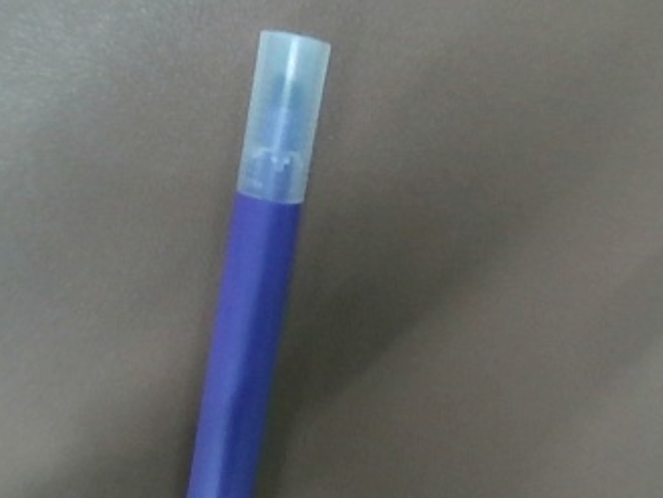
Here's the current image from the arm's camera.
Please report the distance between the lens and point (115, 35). 169 mm
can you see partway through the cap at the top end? Yes, the cap is translucent.
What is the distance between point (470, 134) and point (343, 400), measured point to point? 72 mm
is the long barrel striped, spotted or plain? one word Plain
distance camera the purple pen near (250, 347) 176 mm
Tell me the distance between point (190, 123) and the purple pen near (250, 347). 52 mm
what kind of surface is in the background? a grey-brown surface
